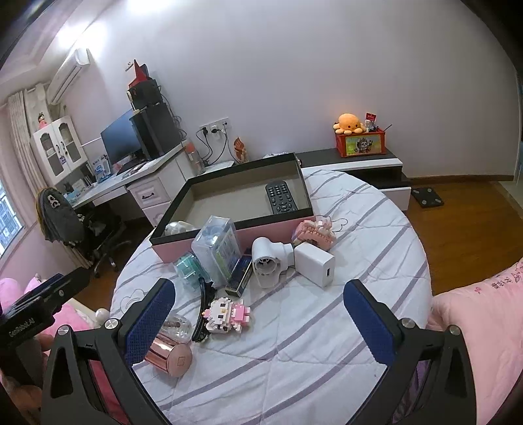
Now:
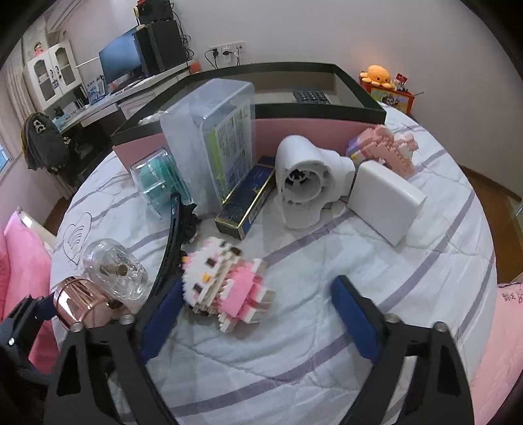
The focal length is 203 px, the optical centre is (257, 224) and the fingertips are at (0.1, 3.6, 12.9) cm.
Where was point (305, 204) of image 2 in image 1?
[271, 274]
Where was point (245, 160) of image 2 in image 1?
[236, 255]
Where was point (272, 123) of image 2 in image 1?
[247, 230]
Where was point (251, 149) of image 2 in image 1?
[238, 248]
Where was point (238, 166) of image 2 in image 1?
[233, 259]
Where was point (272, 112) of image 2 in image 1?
[246, 225]
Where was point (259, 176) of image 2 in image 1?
[245, 262]
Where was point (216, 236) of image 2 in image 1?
[225, 296]
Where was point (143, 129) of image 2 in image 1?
[173, 237]
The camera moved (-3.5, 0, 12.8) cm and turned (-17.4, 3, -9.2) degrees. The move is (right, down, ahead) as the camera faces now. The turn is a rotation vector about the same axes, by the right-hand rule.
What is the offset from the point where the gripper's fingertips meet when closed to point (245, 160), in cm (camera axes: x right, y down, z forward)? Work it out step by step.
In image 1: (236, 255)
Lens distortion: too large to triangulate
Depth by eye: about 14.3 cm
Right of the camera: about -0.9 cm
Down from the camera: about -4.7 cm
From the fingertips = (right, down, depth) - fingertips = (-0.9, -4.7, 14.3) - (0.1, 3.6, 12.9) = (-1.0, -8.3, 1.4) cm
Would the fingertips close on that exact spot? no
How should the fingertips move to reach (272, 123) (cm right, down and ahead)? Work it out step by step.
In image 1: (247, 230)
Lens distortion: too large to triangulate
Depth by eye: about 14.5 cm
Right of the camera: about 1.2 cm
Down from the camera: about -8.0 cm
From the fingertips = (right, down, depth) - fingertips = (1.2, -8.0, 14.5) - (0.1, 3.6, 12.9) = (1.1, -11.6, 1.6) cm
Would the fingertips close on that exact spot? no
